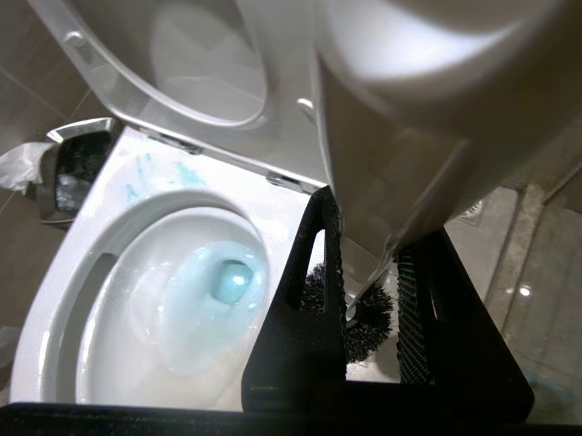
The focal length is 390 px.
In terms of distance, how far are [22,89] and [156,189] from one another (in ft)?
1.395

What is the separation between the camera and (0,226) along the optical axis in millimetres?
871

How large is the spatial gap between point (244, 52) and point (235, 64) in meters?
0.026

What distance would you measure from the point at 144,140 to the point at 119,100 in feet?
0.269

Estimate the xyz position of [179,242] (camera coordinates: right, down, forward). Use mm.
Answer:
(-196, 44, 713)

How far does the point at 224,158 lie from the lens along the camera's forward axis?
0.590 meters

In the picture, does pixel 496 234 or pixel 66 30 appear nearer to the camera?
pixel 66 30

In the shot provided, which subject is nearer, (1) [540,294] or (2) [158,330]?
(2) [158,330]

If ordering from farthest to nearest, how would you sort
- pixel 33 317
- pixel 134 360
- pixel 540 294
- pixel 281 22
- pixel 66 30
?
1. pixel 540 294
2. pixel 134 360
3. pixel 33 317
4. pixel 66 30
5. pixel 281 22

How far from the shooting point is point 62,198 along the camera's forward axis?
82.5cm

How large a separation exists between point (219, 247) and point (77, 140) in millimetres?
418

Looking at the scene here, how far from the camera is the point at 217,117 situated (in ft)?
1.618

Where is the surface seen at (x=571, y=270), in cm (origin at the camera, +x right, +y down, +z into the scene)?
(62.6, 11.7, 80.3)

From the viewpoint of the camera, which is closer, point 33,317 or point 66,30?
point 66,30

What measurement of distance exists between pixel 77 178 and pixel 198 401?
54.7 centimetres

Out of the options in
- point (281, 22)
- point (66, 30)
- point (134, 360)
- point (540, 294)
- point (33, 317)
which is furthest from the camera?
point (540, 294)

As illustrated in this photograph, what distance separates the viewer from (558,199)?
80.6cm

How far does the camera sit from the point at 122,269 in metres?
0.676

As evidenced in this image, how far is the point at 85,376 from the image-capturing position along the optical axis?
612 millimetres

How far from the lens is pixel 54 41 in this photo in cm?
82.1

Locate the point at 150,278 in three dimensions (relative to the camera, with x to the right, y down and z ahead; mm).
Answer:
(-244, 107, 707)

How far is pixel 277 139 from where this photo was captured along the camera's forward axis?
46.6 centimetres

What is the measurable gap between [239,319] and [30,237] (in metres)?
0.571
